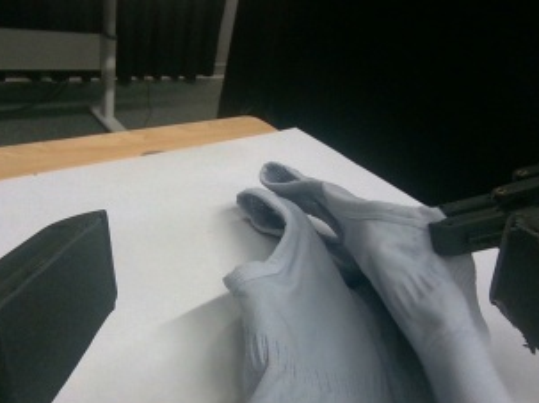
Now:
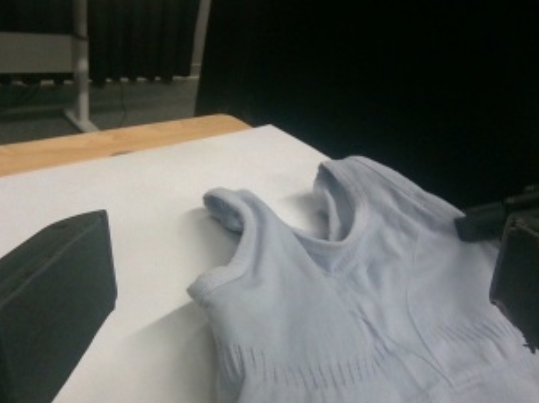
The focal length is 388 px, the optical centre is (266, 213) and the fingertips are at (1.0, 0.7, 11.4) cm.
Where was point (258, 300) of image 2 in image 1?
[289, 298]
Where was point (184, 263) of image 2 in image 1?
[216, 260]
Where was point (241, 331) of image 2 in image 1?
[269, 323]
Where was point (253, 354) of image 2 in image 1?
[278, 346]
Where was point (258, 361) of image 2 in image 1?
[282, 353]
